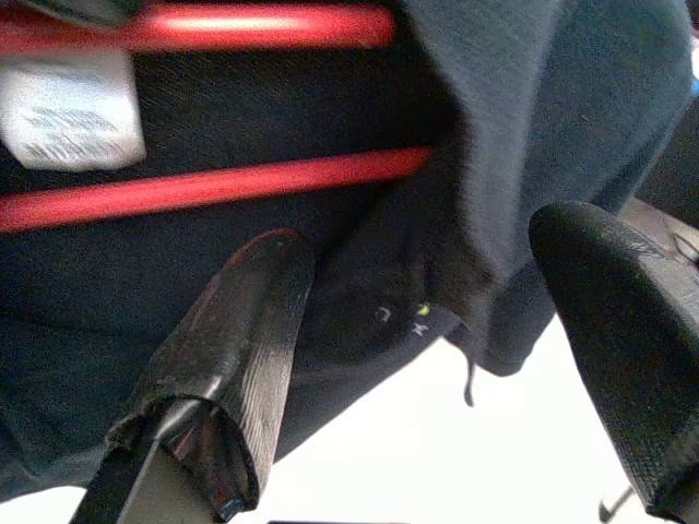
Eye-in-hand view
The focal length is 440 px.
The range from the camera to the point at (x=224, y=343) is 6.2 centimetres.
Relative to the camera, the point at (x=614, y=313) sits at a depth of 7.2 centimetres.
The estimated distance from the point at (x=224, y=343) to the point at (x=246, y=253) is 2.5 centimetres.
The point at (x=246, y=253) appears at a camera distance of 8.3 centimetres.
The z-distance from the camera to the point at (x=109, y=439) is 6.0 centimetres.
